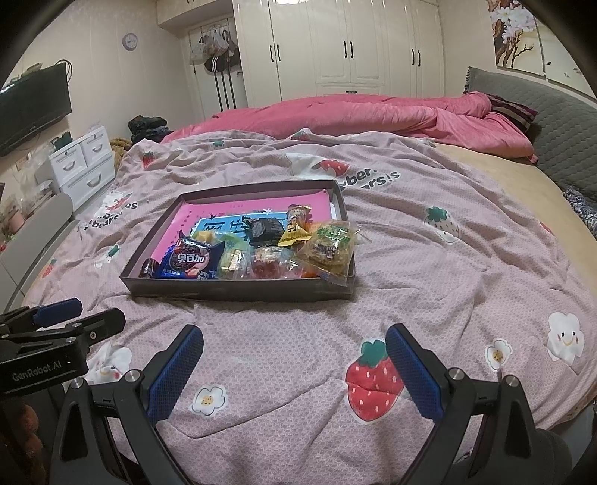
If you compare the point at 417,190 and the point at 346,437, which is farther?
the point at 417,190

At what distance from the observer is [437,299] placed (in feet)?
0.660

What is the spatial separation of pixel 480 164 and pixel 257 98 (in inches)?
97.68

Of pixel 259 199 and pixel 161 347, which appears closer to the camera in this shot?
pixel 161 347

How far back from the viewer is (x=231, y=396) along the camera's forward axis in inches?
6.60

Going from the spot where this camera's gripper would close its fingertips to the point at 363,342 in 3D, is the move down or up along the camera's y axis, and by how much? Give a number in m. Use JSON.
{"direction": "down", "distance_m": 0.036}

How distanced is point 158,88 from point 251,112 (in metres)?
2.279

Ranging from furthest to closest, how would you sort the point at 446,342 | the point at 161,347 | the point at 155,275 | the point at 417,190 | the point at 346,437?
1. the point at 417,190
2. the point at 155,275
3. the point at 161,347
4. the point at 446,342
5. the point at 346,437

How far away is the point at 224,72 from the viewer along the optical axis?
2.297 m

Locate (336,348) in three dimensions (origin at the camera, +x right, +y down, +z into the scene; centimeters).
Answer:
(3.7, 7.8, 19.3)

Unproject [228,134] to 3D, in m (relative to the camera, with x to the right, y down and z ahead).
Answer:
(-0.219, -0.409, 0.638)

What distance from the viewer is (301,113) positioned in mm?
699

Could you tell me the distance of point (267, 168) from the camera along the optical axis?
0.492m

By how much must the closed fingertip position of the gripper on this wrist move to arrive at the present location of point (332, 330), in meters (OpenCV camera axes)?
(0.034, 0.030, 0.079)

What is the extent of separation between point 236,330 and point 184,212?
0.925ft

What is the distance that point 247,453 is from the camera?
0.427ft

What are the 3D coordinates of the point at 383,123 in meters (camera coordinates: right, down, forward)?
(0.325, -0.511, 0.697)

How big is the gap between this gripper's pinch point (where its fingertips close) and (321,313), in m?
0.102

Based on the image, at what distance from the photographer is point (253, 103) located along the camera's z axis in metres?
2.189

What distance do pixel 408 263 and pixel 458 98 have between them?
153.2cm

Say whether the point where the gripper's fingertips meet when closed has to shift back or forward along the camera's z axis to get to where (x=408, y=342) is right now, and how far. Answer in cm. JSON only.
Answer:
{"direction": "back", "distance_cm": 4.0}

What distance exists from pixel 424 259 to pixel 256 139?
1.994 ft

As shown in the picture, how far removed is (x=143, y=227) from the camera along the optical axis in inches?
14.59

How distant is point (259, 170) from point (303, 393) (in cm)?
46.0

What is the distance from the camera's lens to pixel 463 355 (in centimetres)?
16.0

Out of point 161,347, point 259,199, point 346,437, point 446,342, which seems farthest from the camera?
point 259,199

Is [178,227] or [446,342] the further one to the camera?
[178,227]
